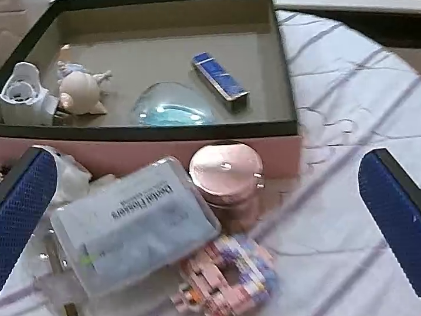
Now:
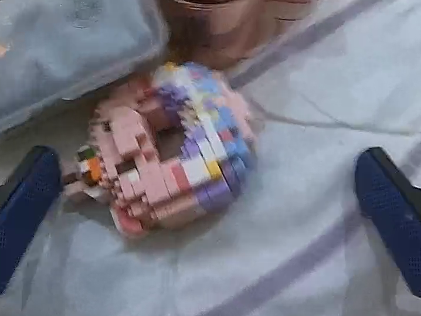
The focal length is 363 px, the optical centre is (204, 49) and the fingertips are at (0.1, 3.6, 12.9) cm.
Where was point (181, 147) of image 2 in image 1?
[239, 278]
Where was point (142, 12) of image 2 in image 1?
[205, 215]
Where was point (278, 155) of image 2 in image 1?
[287, 274]
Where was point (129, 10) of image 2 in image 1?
[199, 216]
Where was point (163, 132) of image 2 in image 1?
[226, 270]
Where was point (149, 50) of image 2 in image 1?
[212, 233]
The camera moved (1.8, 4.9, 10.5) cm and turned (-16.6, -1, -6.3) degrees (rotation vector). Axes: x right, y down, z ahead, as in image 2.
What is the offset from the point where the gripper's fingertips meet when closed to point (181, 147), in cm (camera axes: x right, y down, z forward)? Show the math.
Match in image 1: (239, 278)
Lens distortion: significant, but it mostly cancels in the depth
Corrected for the turn = (239, 278) rotated by (16.6, 1, 6.3) degrees = (224, 153)
Disparity in x = 224 - 181 = 43 px
Pixels from centre = 224 - 204 = 20 px
Depth = (focal length * move right - pixels from centre * move ahead) / disparity = (363 * 1.8 - 20 * 10.5) / 43 = (653.4 - 210) / 43 = 443.4 / 43 = 10.3 cm
Right of the camera = (x - centre x) * depth / focal length = (181 - 204) * 10.3 / 363 = -0.7 cm
Down from the camera = (y - centre y) * depth / focal length = (147 - 49) * 10.3 / 363 = 2.8 cm
From the fingertips = (right, down, depth) - fingertips = (-0.7, 2.8, 10.3) - (0.1, 3.6, 12.9) = (-0.8, -0.8, -2.6) cm
Is that point where the fingertips would close? maybe
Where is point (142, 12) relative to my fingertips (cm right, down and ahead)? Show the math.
Match in image 1: (205, 215)
Lens distortion: too large to triangulate
Estimated depth ≈ 11.1 cm
Right of the camera = (x - centre x) * depth / focal length = (142 - 204) * 11.1 / 363 = -1.9 cm
Down from the camera = (y - centre y) * depth / focal length = (12 - 49) * 11.1 / 363 = -1.1 cm
From the fingertips = (right, down, depth) - fingertips = (-1.9, -1.1, 11.1) - (0.1, 3.6, 12.9) = (-2.0, -4.7, -1.8) cm
Is that point where the fingertips would close? no
